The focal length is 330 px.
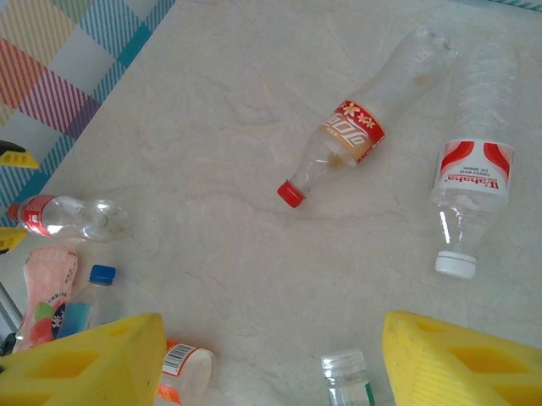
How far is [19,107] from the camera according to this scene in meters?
0.55

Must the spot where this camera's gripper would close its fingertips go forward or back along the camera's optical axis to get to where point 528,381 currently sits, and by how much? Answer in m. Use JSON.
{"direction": "back", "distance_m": 0.035}

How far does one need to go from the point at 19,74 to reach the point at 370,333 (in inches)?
25.03

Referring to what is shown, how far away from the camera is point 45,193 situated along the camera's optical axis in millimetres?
582

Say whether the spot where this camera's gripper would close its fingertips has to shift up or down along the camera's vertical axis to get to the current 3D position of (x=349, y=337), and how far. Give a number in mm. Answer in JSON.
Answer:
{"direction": "down", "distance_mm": 105}

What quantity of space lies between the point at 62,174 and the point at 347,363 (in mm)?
549

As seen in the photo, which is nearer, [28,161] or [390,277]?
[390,277]

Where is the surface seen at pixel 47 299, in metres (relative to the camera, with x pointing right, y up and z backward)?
(-0.295, -0.128, -0.442)

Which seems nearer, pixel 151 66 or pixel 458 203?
pixel 458 203

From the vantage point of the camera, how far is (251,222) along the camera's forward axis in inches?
16.67

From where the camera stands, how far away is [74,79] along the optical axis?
595 millimetres

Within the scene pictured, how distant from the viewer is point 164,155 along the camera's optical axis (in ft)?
1.66

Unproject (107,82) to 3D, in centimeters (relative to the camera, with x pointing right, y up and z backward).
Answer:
(-31.0, 23.8, -64.4)

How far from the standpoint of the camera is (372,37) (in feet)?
1.43

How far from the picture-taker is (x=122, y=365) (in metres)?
0.07

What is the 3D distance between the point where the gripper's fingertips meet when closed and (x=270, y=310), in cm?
30.5

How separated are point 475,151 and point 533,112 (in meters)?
0.12

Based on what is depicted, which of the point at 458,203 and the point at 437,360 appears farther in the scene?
the point at 458,203

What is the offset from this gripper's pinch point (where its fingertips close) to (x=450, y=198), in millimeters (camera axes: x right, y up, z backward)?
(164, 40, -207)

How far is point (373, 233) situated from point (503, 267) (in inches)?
4.86

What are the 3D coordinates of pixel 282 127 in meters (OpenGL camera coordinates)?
(0.021, 0.103, -0.445)

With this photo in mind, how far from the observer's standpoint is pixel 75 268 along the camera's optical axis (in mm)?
486

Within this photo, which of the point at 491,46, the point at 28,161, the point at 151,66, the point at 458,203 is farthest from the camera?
the point at 151,66

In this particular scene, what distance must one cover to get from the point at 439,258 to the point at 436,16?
12.12 inches

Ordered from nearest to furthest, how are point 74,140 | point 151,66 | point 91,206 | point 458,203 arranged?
point 458,203 < point 91,206 < point 151,66 < point 74,140

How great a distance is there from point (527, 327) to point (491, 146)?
6.57 inches

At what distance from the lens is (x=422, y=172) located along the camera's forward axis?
0.37 meters
